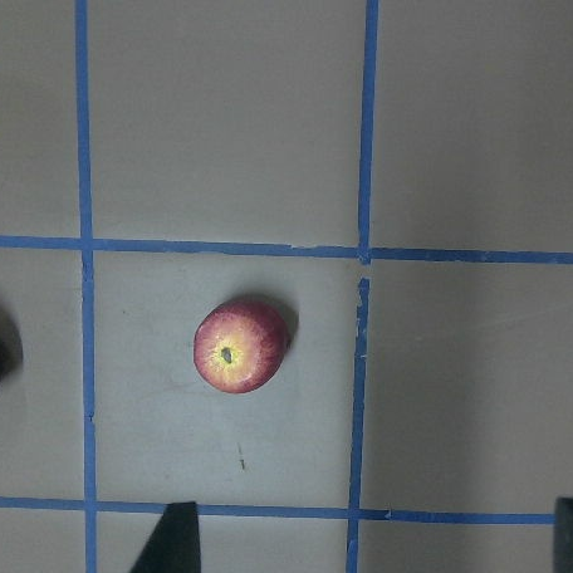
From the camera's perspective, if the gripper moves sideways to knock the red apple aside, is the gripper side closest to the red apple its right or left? left
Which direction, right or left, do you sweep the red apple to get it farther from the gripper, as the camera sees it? left
